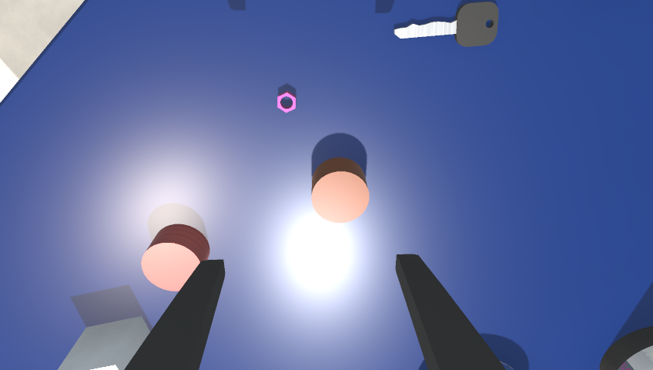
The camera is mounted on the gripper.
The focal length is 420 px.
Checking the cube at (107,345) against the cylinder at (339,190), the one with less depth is the cylinder.
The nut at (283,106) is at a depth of 22.7 cm.
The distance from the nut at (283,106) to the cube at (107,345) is 19.4 cm.
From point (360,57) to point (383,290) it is 15.6 cm.
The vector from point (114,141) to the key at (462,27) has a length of 19.8 cm.
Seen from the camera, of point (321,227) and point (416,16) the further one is point (321,227).
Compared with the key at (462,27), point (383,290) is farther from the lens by 7.5 cm.
